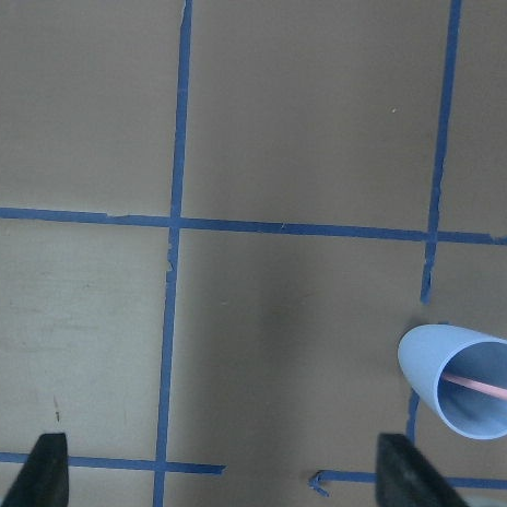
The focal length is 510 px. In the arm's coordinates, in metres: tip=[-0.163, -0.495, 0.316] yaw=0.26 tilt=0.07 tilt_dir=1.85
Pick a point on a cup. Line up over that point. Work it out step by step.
Cup: at (432, 349)
Going straight down, the gripper lands at: (195, 309)
Offset right in the image ≈ 0.191 m
Offset up in the image ≈ -0.027 m
Image right, in the arm's axes = (cos(yaw), sin(yaw)) = (cos(0.26), sin(0.26)) = (0.966, 0.257)
Image up, in the arm's axes = (-sin(yaw), cos(yaw)) = (-0.257, 0.966)
Move = offset right * image right + offset up * image up = 0.191 * (0.966, 0.257) + (-0.027) * (-0.257, 0.966) = (0.191, 0.023) m
New position = tip + move = (-0.163, -0.495) + (0.191, 0.023) = (0.028, -0.472) m
Distance to move = sqrt(0.191^2 + 0.023^2) = 0.192 m
Lined up before moving (within 0.02 m)? 0.192 >= 0.02, so no
